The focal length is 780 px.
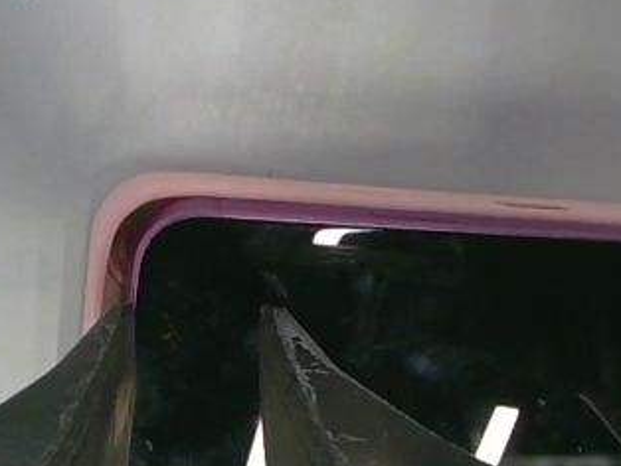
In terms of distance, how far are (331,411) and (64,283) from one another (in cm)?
8.3

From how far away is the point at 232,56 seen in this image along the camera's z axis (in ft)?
0.51

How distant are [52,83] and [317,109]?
55 mm

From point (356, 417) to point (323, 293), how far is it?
0.07 m

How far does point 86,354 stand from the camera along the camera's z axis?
114 mm

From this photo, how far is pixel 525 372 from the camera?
186 millimetres

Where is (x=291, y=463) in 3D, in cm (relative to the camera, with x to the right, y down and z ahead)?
(-0.2, 2.7, 9.3)

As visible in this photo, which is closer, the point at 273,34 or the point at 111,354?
the point at 111,354

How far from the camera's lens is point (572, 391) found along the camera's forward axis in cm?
19.3

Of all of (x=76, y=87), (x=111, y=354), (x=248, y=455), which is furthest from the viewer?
(x=248, y=455)

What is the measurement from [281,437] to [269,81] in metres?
0.08

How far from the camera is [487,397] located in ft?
0.61

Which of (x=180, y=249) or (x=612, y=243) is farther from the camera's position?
(x=612, y=243)

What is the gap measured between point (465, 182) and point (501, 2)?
40 millimetres

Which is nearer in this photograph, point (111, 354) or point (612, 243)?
point (111, 354)

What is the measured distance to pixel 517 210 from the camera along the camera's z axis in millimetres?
181

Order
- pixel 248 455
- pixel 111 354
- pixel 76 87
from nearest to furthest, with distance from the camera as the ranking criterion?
pixel 111 354, pixel 76 87, pixel 248 455

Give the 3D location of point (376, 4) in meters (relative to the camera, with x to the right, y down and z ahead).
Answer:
(0.013, -0.047, 0.162)

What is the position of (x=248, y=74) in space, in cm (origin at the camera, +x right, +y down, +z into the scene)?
(-1.3, -3.3, 15.7)

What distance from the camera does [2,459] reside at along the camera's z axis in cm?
7.5

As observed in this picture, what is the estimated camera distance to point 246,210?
15.0 centimetres

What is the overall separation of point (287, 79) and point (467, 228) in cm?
4.8

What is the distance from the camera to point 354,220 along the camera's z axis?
6.22 inches
